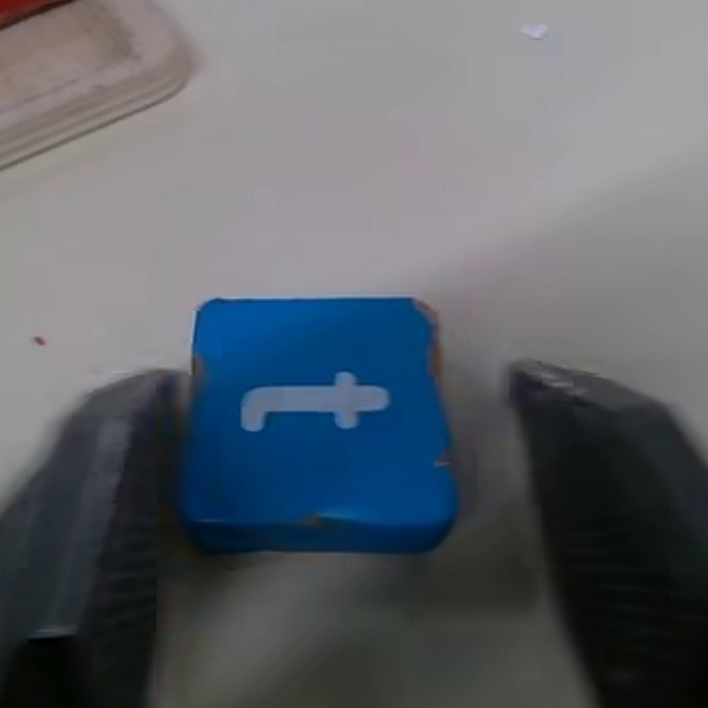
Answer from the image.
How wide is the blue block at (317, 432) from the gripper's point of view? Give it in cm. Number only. 3.1
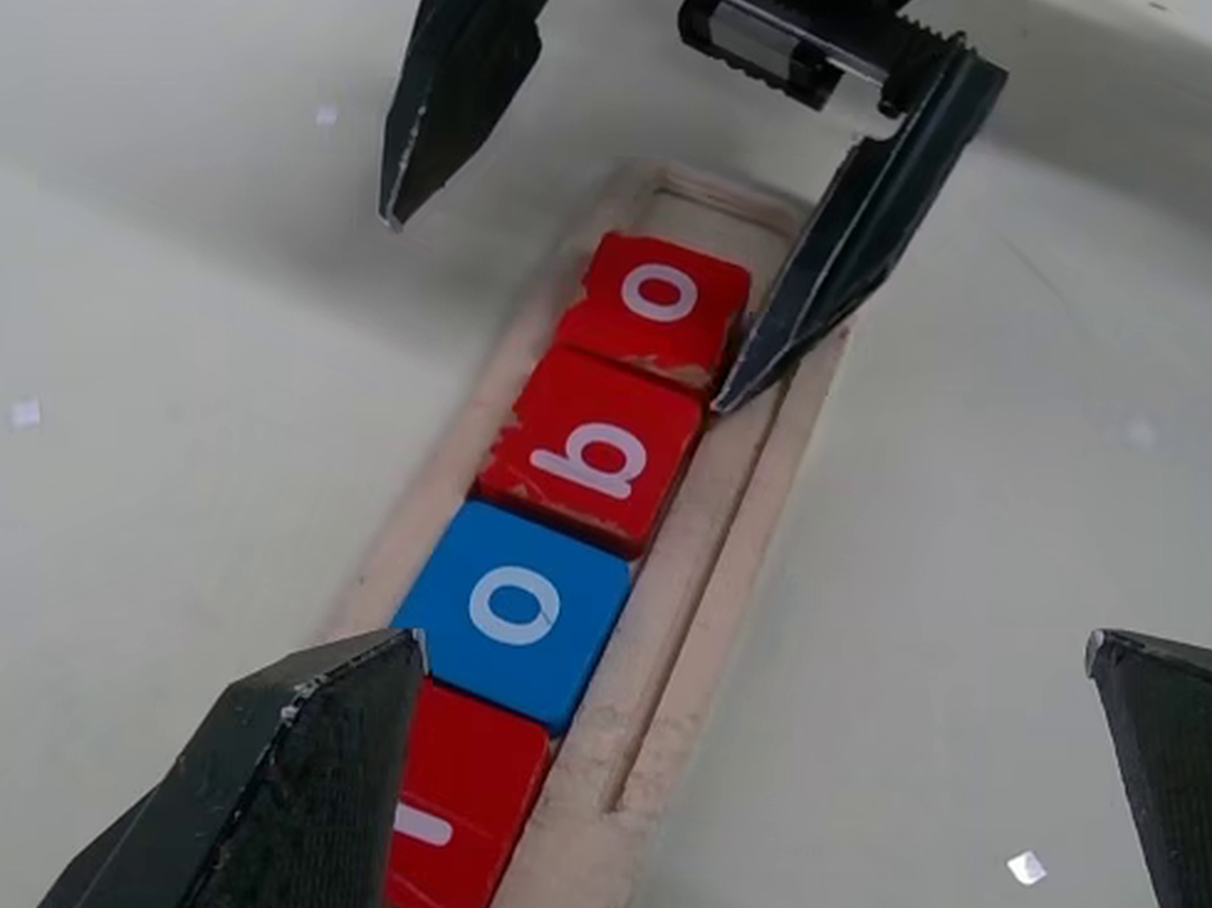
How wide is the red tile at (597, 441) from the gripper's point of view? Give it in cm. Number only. 3.0
